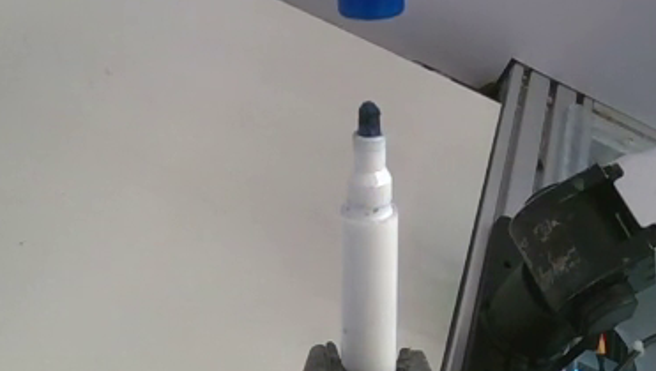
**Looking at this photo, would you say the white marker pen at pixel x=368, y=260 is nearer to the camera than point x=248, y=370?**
Yes

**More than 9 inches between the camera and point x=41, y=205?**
Yes

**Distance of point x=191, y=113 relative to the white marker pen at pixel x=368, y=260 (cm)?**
Somewhere around 50 centimetres.

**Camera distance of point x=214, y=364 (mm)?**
I'd estimate 469 millimetres.

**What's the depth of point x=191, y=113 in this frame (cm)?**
It's roughly 60 centimetres from the lens.

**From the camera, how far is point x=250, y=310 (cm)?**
The camera is 50 centimetres from point x=250, y=310.

